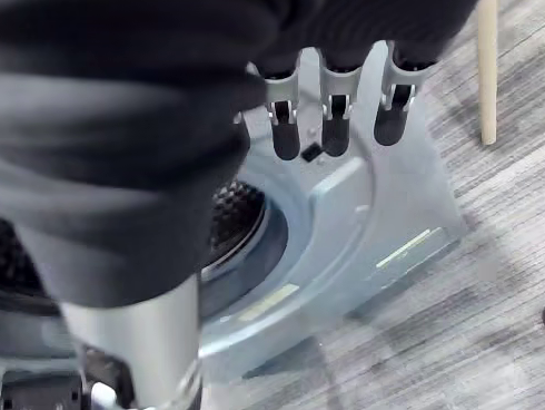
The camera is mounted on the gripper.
Verify: the spot at pixel <491, 145> has smaller depth from the camera than the spot at pixel <102, 351>.
1) Yes
2) No

2)

Checking: how far is the spot at pixel <532, 359> from the spot at pixel <334, 213>?
1) 66.6cm
2) 40.9cm

2)

From where the camera stands, is the spot at pixel <334, 213> or the spot at pixel <451, 23> closer?
1) the spot at pixel <451, 23>
2) the spot at pixel <334, 213>

1)

Check whether the distance from the camera to the spot at pixel <114, 284> is below 10cm.
1) Yes
2) No

1)

Which one's nearer, the spot at pixel <532, 359> or the spot at pixel <130, 296>?
1) the spot at pixel <532, 359>
2) the spot at pixel <130, 296>

2)

What distance separates the spot at pixel <130, 296> from the spot at pixel <451, 23>?
1) 6.0cm
2) 25.5cm
3) 15.7cm
4) 9.7cm

4)

